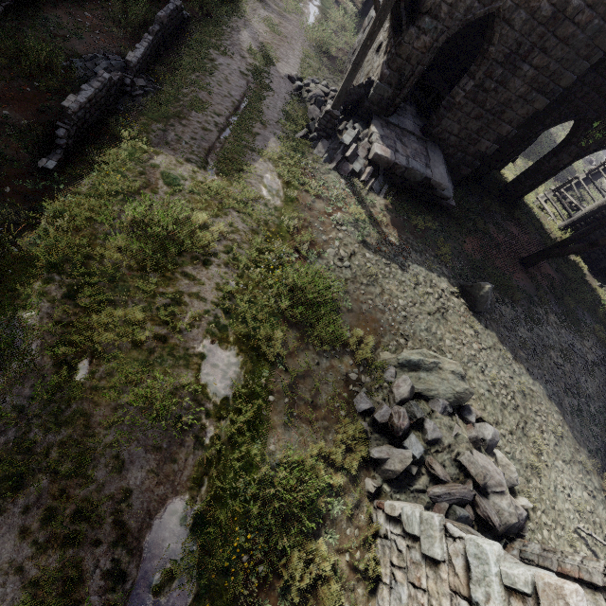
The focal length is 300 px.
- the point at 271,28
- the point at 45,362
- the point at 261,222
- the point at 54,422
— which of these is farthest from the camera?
the point at 271,28

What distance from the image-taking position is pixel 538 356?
432 inches

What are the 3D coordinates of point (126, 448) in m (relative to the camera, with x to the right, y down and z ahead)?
(-2.62, 2.15, 4.49)

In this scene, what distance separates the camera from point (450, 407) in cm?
718

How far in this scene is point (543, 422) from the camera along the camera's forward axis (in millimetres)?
9367

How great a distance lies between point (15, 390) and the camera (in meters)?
4.34

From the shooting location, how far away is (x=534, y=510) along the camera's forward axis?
7.53 metres

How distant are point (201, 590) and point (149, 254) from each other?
219 inches

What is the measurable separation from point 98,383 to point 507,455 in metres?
9.56

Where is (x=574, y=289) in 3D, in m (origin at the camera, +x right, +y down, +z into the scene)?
(13.72, -0.69, 15.32)

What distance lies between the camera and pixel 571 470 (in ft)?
29.4

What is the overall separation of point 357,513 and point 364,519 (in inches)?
6.3

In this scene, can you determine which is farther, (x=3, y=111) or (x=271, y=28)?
(x=271, y=28)

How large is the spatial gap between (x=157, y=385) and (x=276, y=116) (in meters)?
9.91

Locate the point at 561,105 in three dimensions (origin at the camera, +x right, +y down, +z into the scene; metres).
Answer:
(10.48, -8.02, 12.31)

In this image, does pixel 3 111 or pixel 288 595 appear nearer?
pixel 288 595

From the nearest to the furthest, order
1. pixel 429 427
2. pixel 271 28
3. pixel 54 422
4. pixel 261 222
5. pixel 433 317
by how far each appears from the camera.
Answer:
pixel 54 422
pixel 429 427
pixel 261 222
pixel 433 317
pixel 271 28

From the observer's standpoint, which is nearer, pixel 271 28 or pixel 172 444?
pixel 172 444

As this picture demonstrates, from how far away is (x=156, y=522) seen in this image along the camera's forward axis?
427 centimetres

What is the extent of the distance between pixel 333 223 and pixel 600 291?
16.7 m

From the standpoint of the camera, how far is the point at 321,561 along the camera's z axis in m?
4.89

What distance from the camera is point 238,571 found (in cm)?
448

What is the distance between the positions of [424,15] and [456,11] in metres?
0.93
